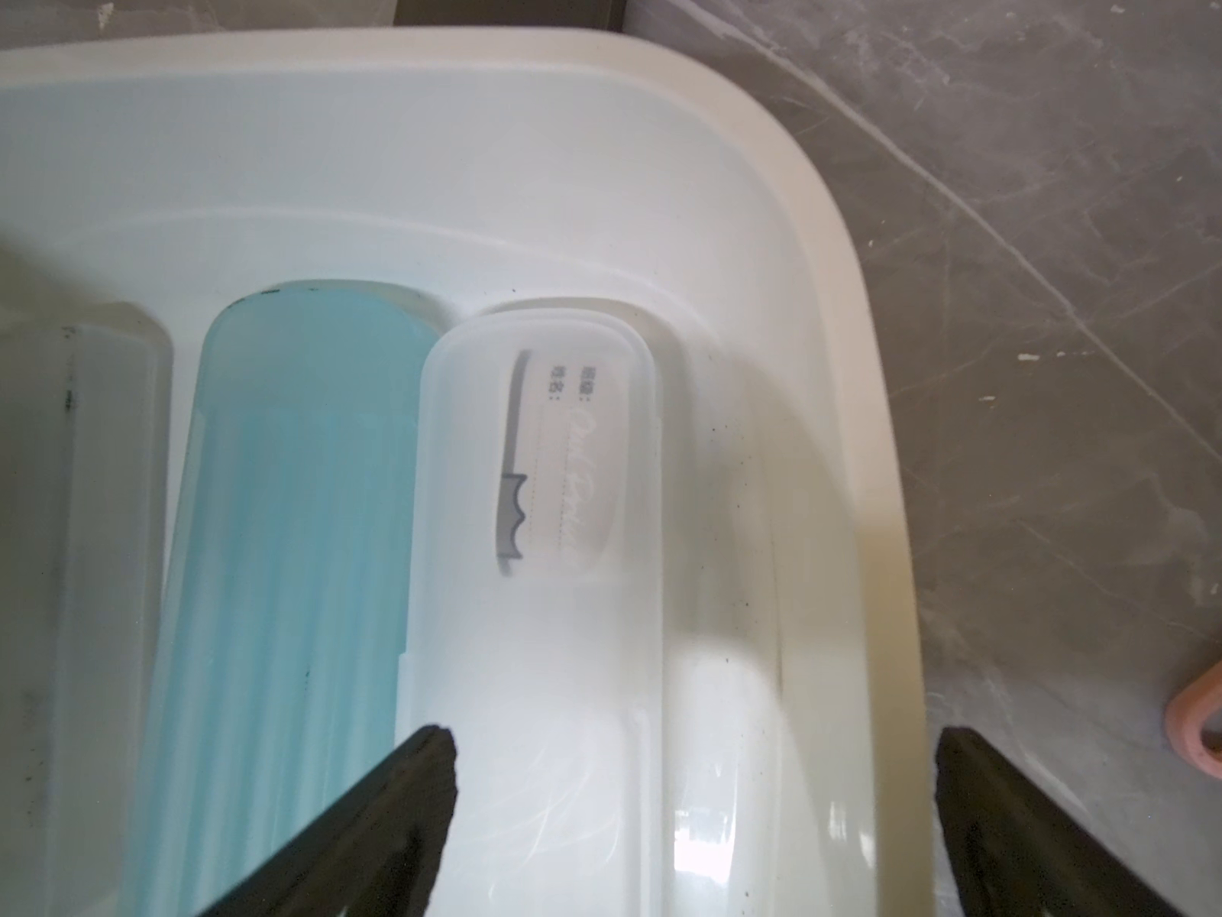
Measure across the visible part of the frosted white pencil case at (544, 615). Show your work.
Physical size ≈ 7.8 cm
Edge pixels: (408, 615), (663, 615)
Apparent size = 663 − 408 = 255 px
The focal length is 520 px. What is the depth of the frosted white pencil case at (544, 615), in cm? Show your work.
Depth = focal length × physical size / apparent size = 520 × 7.8 / 255 = 15.9 cm
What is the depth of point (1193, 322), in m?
0.156
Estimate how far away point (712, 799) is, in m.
0.152
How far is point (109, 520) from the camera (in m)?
0.168
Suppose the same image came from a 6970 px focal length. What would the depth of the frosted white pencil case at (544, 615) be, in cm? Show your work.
Depth = focal length × physical size / apparent size = 6970 × 7.8 / 255 = 213.2 cm
